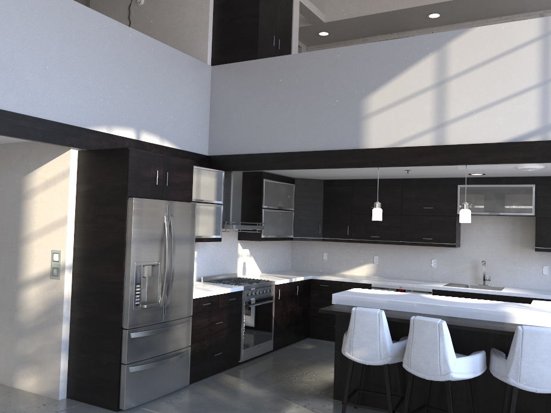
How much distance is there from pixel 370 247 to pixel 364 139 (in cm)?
270

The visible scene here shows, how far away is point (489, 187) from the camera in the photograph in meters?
6.67

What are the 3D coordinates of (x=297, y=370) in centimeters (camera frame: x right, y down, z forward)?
(25, 180, 574)

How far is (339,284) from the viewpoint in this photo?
723 cm

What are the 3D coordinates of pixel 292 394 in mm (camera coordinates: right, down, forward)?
(155, 1761, 4919)

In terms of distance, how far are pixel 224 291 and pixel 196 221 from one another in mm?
808

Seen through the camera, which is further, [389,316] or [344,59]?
[344,59]

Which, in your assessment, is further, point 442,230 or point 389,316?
point 442,230

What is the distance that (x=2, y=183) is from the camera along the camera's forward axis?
16.6 ft

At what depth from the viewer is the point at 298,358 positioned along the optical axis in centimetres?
625

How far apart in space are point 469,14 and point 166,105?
4511 millimetres

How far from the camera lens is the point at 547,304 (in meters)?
4.66

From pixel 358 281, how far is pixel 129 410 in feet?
12.0

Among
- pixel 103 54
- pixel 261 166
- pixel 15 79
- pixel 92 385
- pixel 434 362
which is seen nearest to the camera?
pixel 434 362

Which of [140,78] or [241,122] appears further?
[241,122]

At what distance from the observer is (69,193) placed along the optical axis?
181 inches

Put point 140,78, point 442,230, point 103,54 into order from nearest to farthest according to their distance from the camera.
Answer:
point 103,54
point 140,78
point 442,230

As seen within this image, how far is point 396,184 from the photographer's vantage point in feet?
23.8

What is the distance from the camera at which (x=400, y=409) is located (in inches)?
178

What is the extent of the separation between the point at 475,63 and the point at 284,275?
376 cm

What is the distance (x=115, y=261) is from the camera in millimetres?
4390

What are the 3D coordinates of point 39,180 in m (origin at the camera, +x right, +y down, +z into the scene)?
(-2.16, -0.24, 4.79)

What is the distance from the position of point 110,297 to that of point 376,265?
435 centimetres
